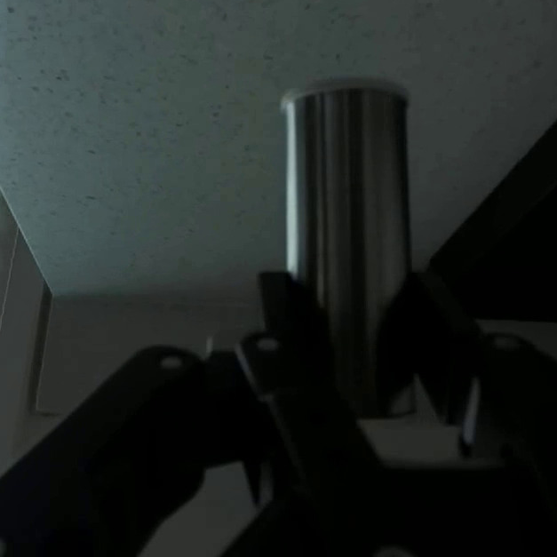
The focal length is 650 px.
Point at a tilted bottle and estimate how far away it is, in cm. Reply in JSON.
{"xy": [347, 185], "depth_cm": 15.6}
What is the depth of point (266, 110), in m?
0.333
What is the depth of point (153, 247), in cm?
48.7
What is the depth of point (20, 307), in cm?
59.7
